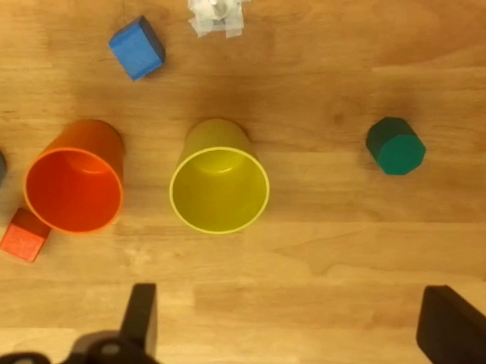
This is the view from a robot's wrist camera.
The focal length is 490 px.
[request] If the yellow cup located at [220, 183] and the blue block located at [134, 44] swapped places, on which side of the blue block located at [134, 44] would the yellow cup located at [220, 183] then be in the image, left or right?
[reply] Left
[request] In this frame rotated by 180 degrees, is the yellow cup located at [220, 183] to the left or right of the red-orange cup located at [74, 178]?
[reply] Left
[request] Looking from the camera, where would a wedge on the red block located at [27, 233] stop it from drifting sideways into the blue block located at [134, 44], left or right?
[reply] Right
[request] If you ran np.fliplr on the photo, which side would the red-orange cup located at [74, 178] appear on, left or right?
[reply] Right
